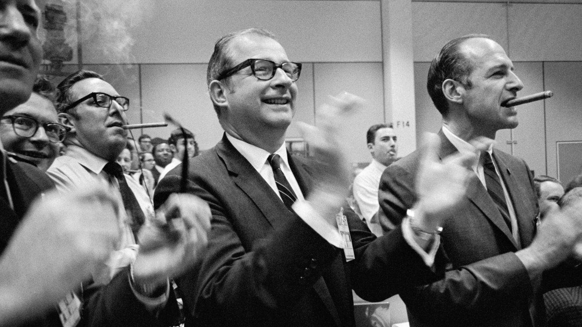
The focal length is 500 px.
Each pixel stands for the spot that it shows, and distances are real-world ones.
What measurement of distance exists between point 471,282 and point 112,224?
0.86 m

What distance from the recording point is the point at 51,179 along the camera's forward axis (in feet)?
3.05

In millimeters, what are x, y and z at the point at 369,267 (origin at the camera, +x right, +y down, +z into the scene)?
(188, 249, 1183)

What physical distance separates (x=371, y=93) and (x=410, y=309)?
237 inches

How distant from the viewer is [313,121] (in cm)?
661

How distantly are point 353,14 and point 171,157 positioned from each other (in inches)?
134

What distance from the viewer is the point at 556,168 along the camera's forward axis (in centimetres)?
720

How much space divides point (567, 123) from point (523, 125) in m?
0.75

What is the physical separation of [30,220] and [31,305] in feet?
0.29

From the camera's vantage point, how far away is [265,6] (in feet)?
22.8

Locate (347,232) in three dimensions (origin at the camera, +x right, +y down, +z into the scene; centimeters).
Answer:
(13, 16, 116)

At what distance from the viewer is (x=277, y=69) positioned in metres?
1.29

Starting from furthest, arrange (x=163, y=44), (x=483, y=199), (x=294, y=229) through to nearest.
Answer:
1. (x=163, y=44)
2. (x=483, y=199)
3. (x=294, y=229)

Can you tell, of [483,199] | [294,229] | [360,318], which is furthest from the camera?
[360,318]

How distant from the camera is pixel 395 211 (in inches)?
52.3

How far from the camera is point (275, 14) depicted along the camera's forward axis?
6957 mm

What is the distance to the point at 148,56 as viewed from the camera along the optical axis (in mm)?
6753

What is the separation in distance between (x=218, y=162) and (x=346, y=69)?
19.8 ft

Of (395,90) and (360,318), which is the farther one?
(395,90)

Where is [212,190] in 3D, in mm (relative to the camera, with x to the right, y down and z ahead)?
(-175, 60, 1131)

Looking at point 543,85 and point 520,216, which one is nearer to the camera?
point 520,216

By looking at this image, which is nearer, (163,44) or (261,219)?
(261,219)

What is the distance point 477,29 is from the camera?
7.12m
